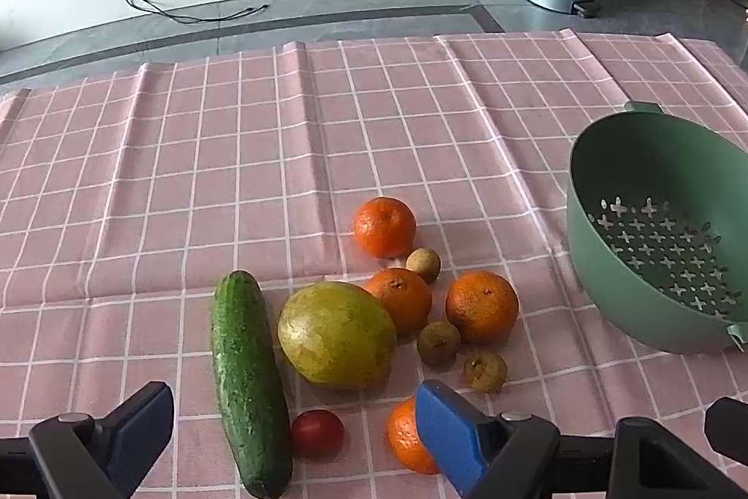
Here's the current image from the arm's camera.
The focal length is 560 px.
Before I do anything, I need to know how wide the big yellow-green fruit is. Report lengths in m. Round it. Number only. 0.07
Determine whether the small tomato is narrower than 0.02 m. No.
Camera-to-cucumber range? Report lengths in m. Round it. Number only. 0.31
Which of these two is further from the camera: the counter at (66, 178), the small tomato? counter
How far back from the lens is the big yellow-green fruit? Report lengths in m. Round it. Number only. 0.29
